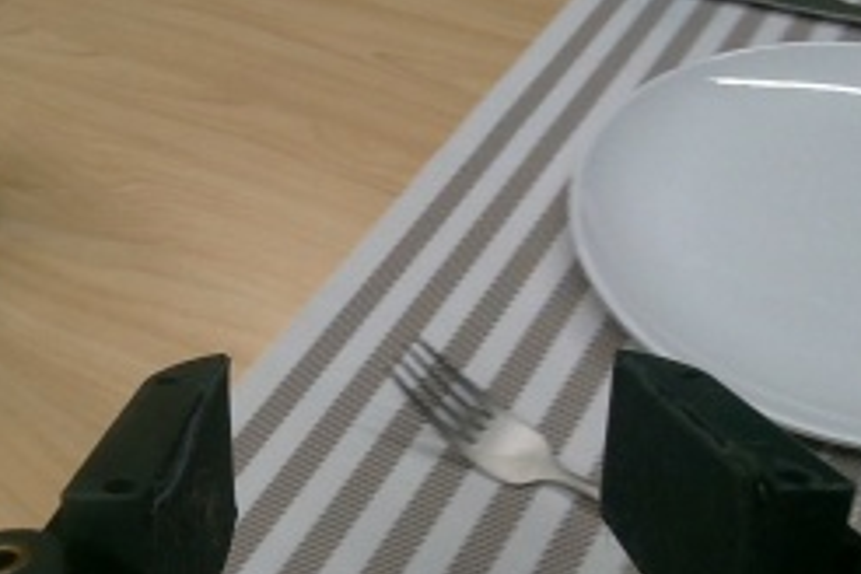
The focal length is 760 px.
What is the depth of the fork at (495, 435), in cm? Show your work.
Real size ~ 1.9 cm
Opposite edges: (474, 459), (512, 418)
Size in the image = sqrt((512 - 474)**2 + (459 - 418)**2) = 56 px
Depth = focal length * real size / size in the image = 760 * 1.9 / 56 = 25.8 cm
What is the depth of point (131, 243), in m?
0.34
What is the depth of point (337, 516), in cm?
25.3
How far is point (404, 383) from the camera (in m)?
0.28
